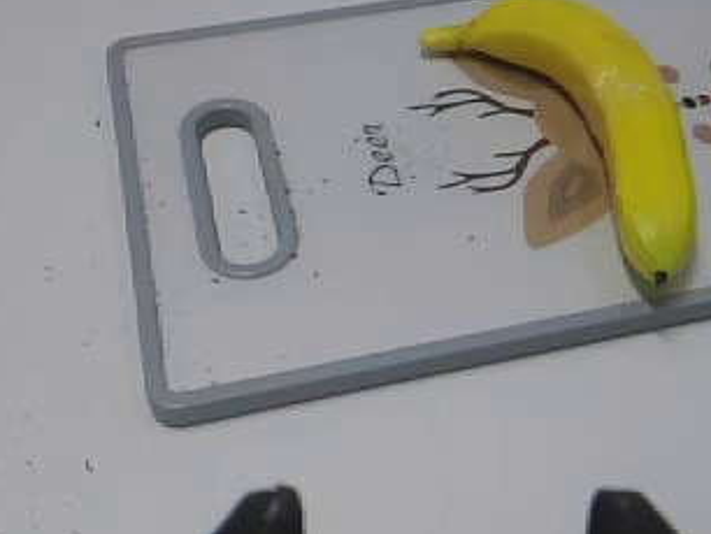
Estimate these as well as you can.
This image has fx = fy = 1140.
> What's the extra depth of point (214, 8) beyond point (600, 321)? A rough figure will do. Use a full sentence.
Along the optical axis, point (214, 8) lies beyond point (600, 321) by 15 centimeters.
> What's the extra depth of point (530, 12) beyond point (458, 314)? A rough figure will do. Use a full sentence.
Along the optical axis, point (530, 12) lies beyond point (458, 314) by 8 centimeters.
> Figure out whether point (621, 367) or point (477, 124) is nearer the camera. Use a full sentence.
Of point (621, 367) and point (477, 124), the one nearer the lens is point (621, 367).
> distance from camera to point (324, 133)? A rough figure will do. Use a full sentence.
The distance between the lens and point (324, 133) is 50 centimeters.
> Please estimate how far point (477, 124) lies from point (458, 314). A rough figure will do. Use a full sentence.
distance from point (477, 124) to point (458, 314) is roughly 11 centimeters
